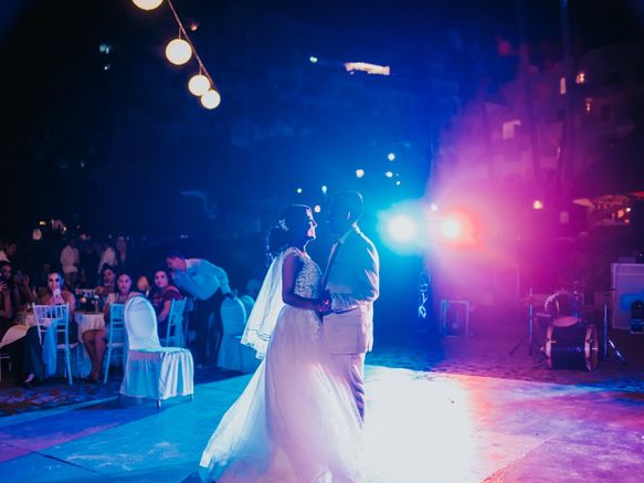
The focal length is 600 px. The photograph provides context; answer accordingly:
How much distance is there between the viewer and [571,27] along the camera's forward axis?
15119 mm

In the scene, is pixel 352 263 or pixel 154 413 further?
pixel 154 413

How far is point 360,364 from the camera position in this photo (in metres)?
3.89

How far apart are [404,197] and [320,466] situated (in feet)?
33.6

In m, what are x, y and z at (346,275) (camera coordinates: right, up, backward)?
(0.15, -0.21, -3.72)

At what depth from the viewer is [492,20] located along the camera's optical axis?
14.4m

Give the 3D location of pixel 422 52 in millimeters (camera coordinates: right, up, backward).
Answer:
(1735, 3259, -10429)

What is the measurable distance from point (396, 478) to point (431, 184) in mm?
7735

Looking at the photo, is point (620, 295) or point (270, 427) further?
point (620, 295)

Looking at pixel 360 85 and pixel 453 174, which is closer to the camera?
pixel 360 85

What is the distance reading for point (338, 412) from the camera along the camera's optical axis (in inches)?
144

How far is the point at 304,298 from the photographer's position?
3.69m

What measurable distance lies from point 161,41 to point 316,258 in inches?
478

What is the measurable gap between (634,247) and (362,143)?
25.1ft

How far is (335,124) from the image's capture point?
1838 cm

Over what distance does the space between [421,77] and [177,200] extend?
10892 millimetres

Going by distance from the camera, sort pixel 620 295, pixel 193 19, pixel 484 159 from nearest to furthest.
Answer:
1. pixel 620 295
2. pixel 193 19
3. pixel 484 159

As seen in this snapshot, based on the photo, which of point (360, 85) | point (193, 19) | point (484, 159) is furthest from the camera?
point (484, 159)

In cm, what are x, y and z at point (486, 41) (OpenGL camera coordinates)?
(387, 470, -1422)

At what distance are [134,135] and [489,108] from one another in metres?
35.8

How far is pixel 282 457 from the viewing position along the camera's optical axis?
3464mm

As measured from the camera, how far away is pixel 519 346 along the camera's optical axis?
9211mm

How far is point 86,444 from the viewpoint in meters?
4.47
